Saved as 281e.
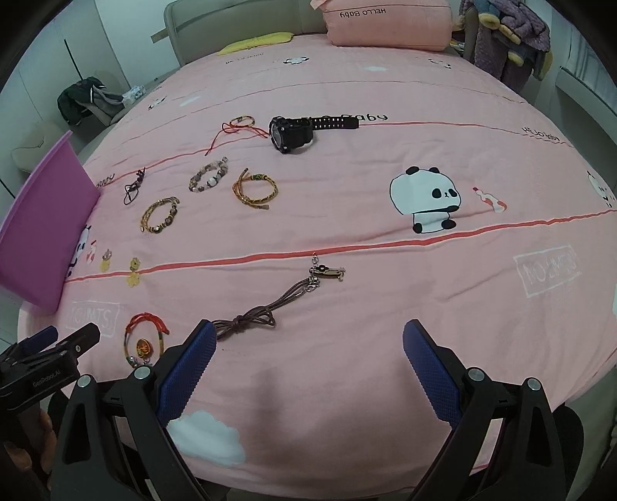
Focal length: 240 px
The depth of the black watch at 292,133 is 284 mm.
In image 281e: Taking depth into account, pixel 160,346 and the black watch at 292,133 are 299 mm apart.
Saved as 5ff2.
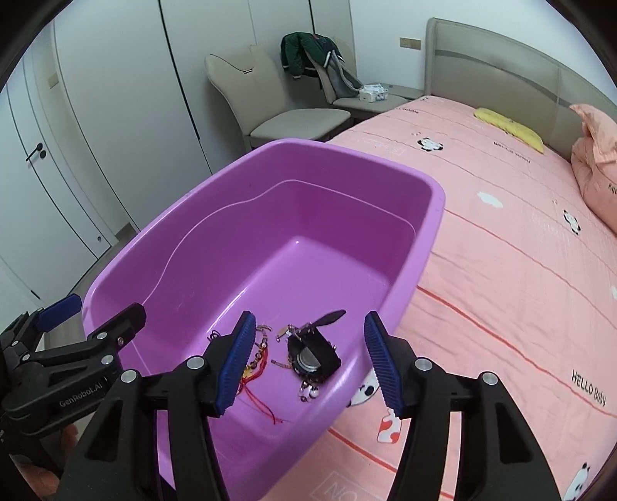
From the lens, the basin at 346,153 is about 275 mm away.
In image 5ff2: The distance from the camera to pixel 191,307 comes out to 300 mm.
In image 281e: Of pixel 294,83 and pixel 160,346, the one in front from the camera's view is pixel 160,346.
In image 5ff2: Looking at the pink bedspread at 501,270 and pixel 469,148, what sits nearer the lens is the pink bedspread at 501,270.
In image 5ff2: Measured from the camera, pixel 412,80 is 1302 mm away.
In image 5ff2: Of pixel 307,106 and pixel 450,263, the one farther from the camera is pixel 307,106.
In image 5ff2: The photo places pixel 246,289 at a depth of 373 mm.
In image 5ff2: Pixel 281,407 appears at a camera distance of 260 mm.
